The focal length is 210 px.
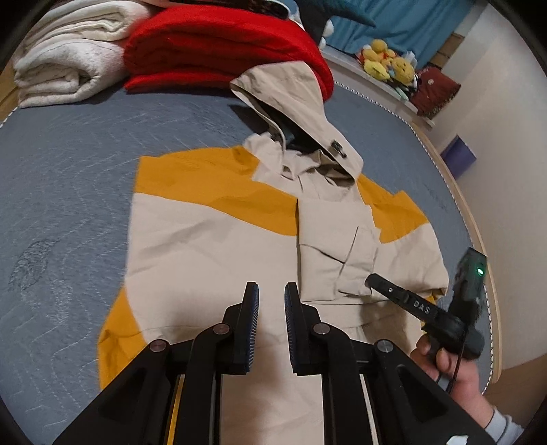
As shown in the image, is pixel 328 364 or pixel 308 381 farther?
pixel 308 381

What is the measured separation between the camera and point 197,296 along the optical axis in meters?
0.21

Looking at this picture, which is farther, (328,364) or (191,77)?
(191,77)

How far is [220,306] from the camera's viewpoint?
0.22 m

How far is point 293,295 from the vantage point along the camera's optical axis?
0.10 meters

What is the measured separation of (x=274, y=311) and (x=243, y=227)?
11.3 centimetres

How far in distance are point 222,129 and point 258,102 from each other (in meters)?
0.10

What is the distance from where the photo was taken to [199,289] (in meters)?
0.22

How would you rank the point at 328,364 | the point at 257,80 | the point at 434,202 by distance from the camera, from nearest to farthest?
1. the point at 328,364
2. the point at 257,80
3. the point at 434,202

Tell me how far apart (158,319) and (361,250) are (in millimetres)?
299

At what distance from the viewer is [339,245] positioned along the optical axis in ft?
1.00

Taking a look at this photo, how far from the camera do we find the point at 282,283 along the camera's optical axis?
10.14 inches

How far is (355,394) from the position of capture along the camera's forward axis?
4.6cm

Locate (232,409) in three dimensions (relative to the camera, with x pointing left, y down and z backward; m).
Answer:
(0.045, 0.202, -0.171)

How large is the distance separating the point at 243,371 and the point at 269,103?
409mm

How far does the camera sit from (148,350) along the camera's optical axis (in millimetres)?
60

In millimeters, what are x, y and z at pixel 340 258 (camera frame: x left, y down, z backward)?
(-100, 41, -296)
